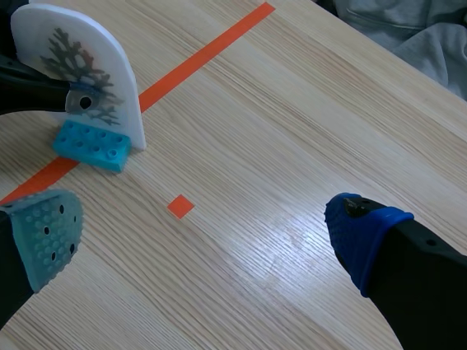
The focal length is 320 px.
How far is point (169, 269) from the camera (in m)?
0.29
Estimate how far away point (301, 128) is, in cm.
38.9
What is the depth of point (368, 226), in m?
0.09
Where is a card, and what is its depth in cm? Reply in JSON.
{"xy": [65, 37], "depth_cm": 22.7}
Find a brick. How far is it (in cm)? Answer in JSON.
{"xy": [91, 146], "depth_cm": 30.7}
